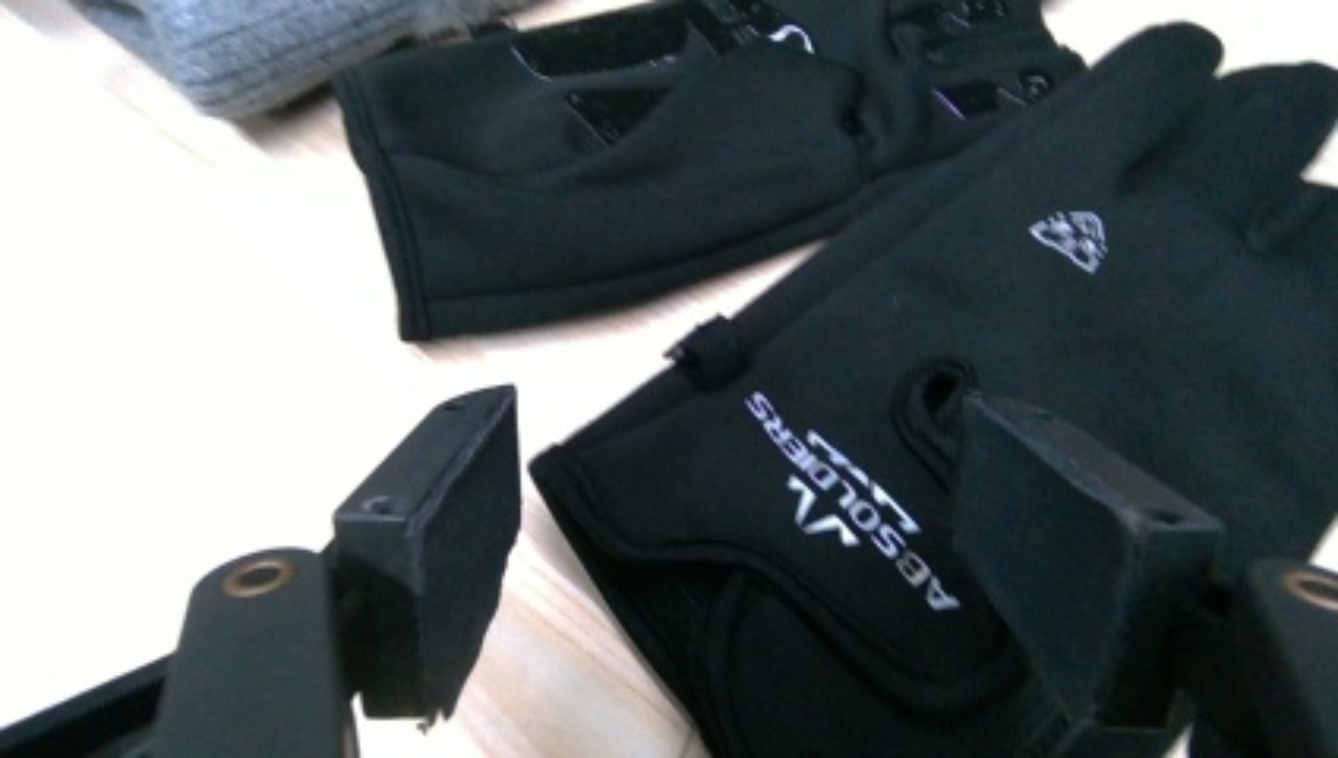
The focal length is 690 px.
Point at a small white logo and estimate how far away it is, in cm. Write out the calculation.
Location: (1071, 232)
Opposite edges: (1049, 216), (1105, 252)
Span in the image = √((1105 - 1049)² + (252 - 216)²) = 67 px
Physical span ≈ 1.3 cm
Distance from the camera = focal length × physical span / span in the image = 690 × 1.3 / 67 = 13.4 cm
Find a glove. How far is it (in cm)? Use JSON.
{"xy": [541, 140], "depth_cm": 16.2}
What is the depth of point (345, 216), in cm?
16.9
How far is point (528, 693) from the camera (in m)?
0.12
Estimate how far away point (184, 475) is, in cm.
13.6
